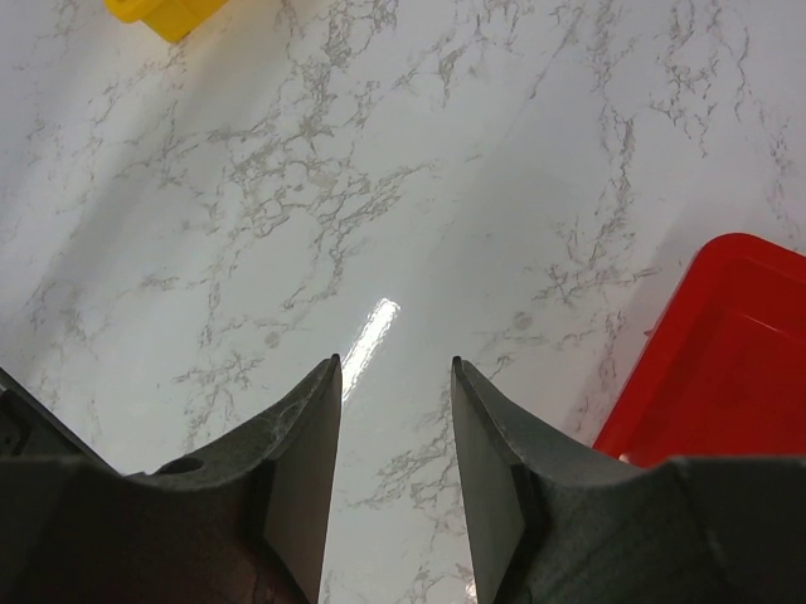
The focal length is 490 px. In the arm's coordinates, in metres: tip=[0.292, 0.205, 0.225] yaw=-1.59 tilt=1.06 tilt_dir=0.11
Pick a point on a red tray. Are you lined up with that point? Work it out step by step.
Red tray: at (714, 386)
Where the gripper would land, going straight down: (466, 384)
Offset right in the picture ≈ 0.158 m
Offset up in the picture ≈ -0.004 m
Picture right, in the arm's axes = (cos(yaw), sin(yaw)) = (cos(-1.59), sin(-1.59)) = (-0.019, -1.000)
Picture up, in the arm's axes = (-sin(yaw), cos(yaw)) = (1.000, -0.019)
Move = offset right × picture right + offset up × picture up = 0.158 × (-0.019, -1.000) + (-0.004) × (1.000, -0.019) = (-0.007, -0.158) m
Goal = tip + move = (0.292, 0.205) + (-0.007, -0.158) = (0.285, 0.047) m
Length of the move = √((-0.007)² + (-0.158)²) = 0.158 m
Lined up (within 0.02 m)? 0.158 ≥ 0.02, so no
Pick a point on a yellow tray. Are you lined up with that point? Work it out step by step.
Yellow tray: at (171, 22)
Where the gripper would land, going straight down: (466, 384)
Offset right in the picture ≈ -0.248 m
Offset up in the picture ≈ 0.322 m
Picture right, in the arm's axes = (cos(yaw), sin(yaw)) = (cos(-1.59), sin(-1.59)) = (-0.019, -1.000)
Picture up, in the arm's axes = (-sin(yaw), cos(yaw)) = (1.000, -0.019)
Move = offset right × picture right + offset up × picture up = -0.248 × (-0.019, -1.000) + 0.322 × (1.000, -0.019) = (0.327, 0.242) m
Goal = tip + move = (0.292, 0.205) + (0.327, 0.242) = (0.619, 0.447) m
Length of the move = √(0.327² + 0.242²) = 0.407 m
Lined up (within 0.02 m)? 0.407 ≥ 0.02, so no
